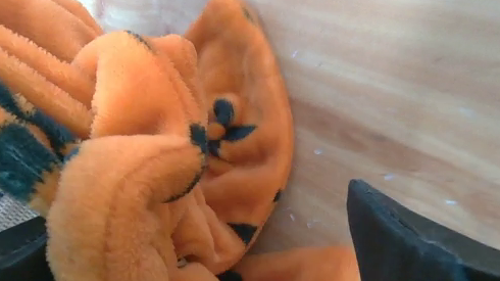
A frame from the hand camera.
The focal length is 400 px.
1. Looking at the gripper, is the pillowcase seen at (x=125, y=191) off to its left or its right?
Left
